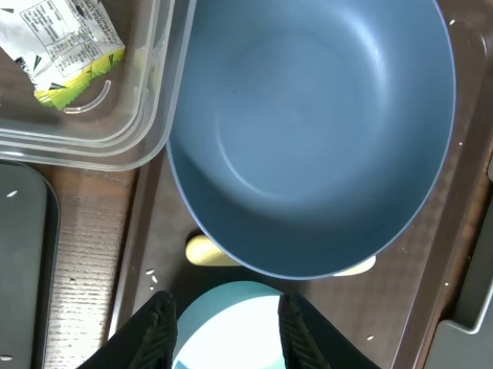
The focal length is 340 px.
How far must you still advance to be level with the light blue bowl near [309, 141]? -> 0.171 metres
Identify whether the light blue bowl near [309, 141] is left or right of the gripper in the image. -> right
